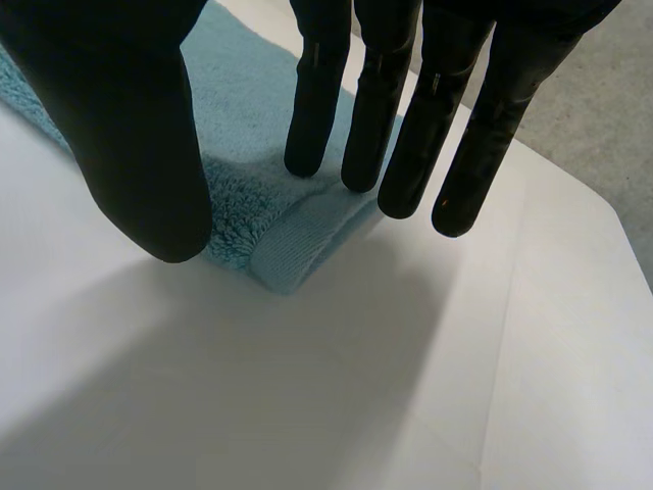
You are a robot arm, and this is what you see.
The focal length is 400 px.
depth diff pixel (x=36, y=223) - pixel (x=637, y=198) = -409 millimeters
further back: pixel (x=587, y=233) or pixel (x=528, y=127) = pixel (x=528, y=127)
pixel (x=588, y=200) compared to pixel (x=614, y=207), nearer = pixel (x=588, y=200)
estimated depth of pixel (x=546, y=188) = 420 millimeters
